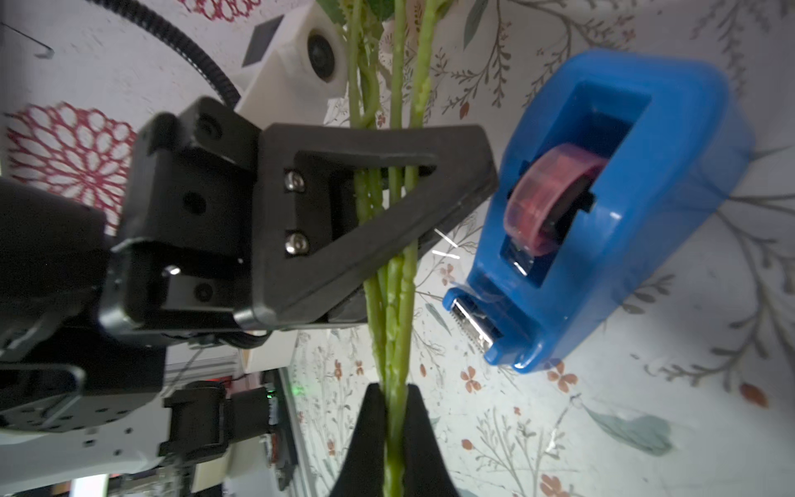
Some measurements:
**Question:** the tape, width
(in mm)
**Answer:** 72

